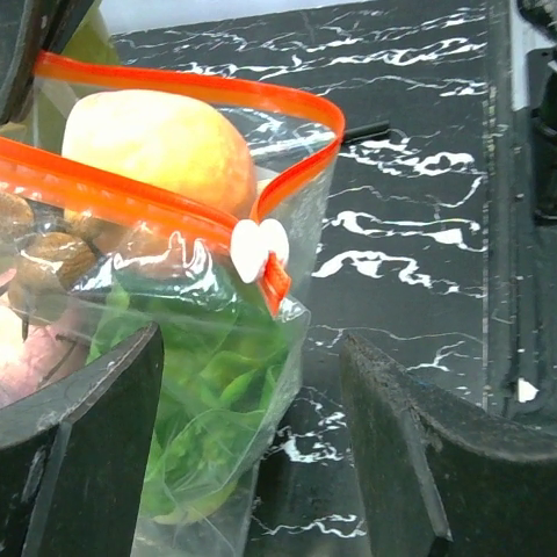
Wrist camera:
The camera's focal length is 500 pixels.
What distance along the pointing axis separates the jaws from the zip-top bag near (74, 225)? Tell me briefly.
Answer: Approx. 2.0 centimeters.
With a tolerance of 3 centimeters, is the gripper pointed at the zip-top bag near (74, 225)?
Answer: nope
